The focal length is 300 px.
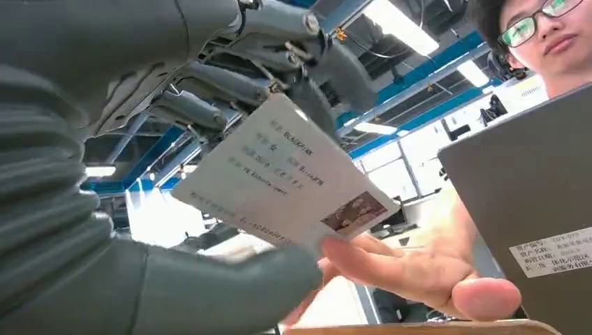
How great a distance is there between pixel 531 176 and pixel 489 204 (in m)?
0.033

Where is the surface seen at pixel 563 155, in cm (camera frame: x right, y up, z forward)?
(17.0, 0.9, 19.1)

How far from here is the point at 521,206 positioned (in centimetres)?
21.2

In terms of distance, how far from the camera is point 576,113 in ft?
0.596

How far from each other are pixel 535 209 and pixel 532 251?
34 mm

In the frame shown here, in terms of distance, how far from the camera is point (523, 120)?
0.195 m

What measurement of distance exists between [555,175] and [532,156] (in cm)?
1.9

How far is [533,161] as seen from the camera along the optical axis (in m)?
0.199

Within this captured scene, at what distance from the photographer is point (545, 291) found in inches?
8.78

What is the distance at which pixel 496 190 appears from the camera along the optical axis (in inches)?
8.49

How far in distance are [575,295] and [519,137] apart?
12.6 cm

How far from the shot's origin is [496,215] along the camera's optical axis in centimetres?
22.2

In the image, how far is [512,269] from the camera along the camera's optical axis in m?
0.229

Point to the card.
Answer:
(287,185)

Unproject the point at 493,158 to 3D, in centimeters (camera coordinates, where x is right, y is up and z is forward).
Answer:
(13.6, 0.8, 21.0)
